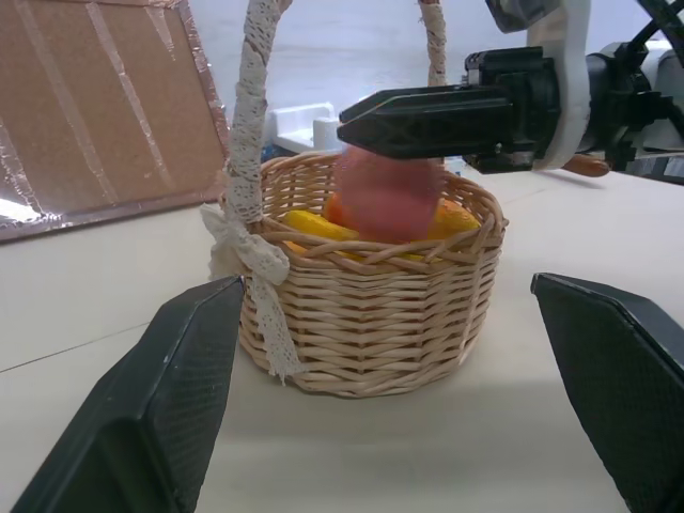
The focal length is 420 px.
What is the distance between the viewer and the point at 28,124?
49.1 centimetres

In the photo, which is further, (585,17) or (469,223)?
(469,223)

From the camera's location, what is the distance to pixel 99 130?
0.531 m

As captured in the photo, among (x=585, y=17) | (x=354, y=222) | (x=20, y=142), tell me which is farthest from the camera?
(x=20, y=142)

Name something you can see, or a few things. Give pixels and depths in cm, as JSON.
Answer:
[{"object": "mango", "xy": [314, 226], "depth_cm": 23.7}, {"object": "basket", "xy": [369, 320], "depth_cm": 21.9}]

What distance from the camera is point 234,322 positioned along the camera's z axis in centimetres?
9.6

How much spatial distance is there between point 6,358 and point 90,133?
33.8cm

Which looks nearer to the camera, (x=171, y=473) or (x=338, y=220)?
(x=171, y=473)

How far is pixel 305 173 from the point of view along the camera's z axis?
1.173 feet

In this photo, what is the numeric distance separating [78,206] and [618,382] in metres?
0.579

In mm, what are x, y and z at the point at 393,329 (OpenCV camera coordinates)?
(27, 38, 223)

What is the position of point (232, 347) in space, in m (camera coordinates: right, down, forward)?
(-0.025, 0.020, 0.094)

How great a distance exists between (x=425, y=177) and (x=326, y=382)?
12.6 cm

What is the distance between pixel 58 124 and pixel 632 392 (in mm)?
619

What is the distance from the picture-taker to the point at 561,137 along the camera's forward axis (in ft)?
0.607

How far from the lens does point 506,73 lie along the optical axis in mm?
176

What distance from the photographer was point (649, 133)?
0.635 feet

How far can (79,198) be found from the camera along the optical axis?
51.1 cm
